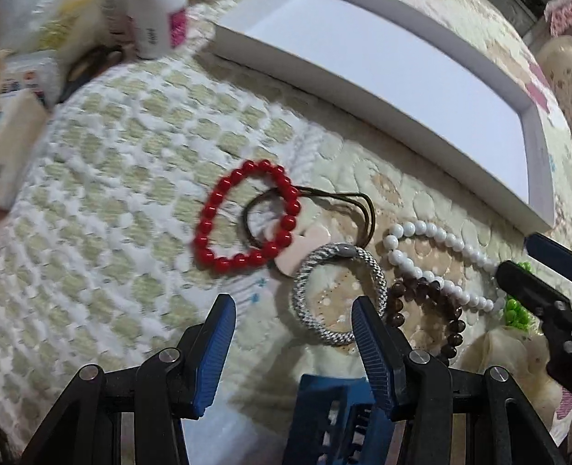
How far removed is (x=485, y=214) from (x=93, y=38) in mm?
393

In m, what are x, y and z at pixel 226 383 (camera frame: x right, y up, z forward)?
(-0.033, -0.082, 0.136)

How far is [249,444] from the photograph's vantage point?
127 millimetres

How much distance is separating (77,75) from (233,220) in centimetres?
20.8

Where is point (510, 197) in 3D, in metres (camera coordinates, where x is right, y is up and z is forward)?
(0.179, 0.029, 0.172)

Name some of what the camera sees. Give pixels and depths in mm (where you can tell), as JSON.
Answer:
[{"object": "brown hair elastic", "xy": [348, 198], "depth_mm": 175}, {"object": "silver braided hair tie", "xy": [303, 303]}, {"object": "empty white tray", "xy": [388, 74], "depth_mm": 220}, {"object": "red bead bracelet", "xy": [204, 221]}, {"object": "brown bead bracelet", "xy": [447, 303]}, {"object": "white bead necklace", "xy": [434, 234]}]

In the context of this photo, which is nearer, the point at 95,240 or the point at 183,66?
the point at 95,240

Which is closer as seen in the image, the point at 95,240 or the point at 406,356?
the point at 406,356

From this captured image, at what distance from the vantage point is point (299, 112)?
0.192 m

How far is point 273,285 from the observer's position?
0.156 m

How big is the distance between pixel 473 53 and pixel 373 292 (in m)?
0.325

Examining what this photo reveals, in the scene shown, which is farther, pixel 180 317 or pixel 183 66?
pixel 183 66

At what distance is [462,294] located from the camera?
0.165m

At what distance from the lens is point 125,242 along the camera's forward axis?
0.148m

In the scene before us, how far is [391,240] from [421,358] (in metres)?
0.104

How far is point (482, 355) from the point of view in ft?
0.482

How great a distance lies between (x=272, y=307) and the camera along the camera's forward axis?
153 mm

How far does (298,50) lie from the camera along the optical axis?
0.212 metres
